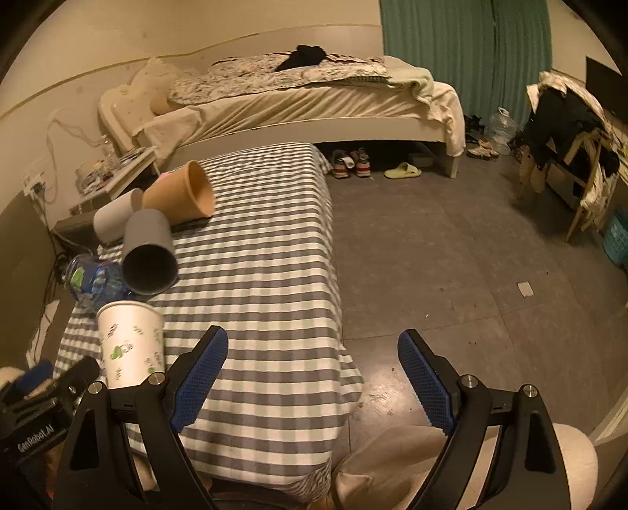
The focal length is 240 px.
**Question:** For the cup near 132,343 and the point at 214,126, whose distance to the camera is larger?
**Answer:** point at 214,126

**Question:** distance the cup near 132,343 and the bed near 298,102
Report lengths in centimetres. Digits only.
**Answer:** 126.2

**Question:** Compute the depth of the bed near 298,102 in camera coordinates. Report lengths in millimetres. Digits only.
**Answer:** 1037

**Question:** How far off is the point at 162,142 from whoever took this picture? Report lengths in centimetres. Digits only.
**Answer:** 109.7

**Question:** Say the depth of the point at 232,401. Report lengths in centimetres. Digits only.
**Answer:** 16.2

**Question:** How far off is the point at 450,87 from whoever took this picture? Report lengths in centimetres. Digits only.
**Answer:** 94.3

